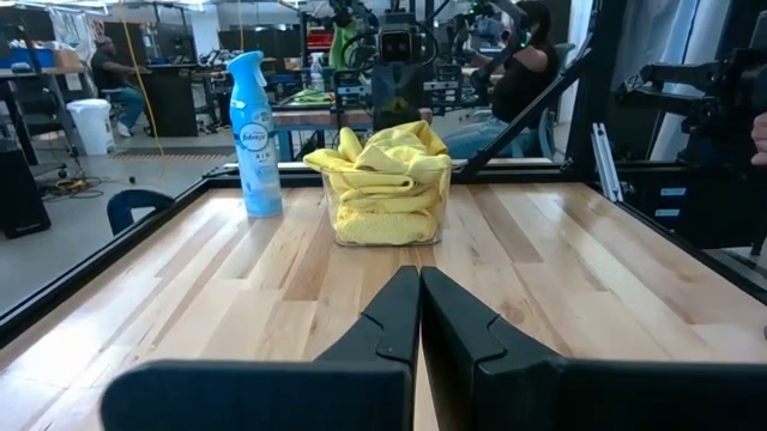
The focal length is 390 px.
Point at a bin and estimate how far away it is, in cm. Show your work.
Location: (89, 109)
Opposite edges: (88, 100), (93, 155)
Size in the image = √((93 - 88)² + (155 - 100)²) = 55 px
Physical size ≈ 56.9 cm
Depth = focal length × physical size / size in the image = 390 × 56.9 / 55 = 403.5 cm
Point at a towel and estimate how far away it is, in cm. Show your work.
Location: (387, 177)
Opposite edges: (325, 191), (448, 179)
Size in the image = √((448 - 325)² + (191 - 179)²) = 124 px
Physical size ≈ 16.1 cm
Depth = focal length × physical size / size in the image = 390 × 16.1 / 124 = 50.6 cm
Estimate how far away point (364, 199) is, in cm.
49.2
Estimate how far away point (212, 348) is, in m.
0.345
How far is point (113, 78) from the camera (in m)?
4.255
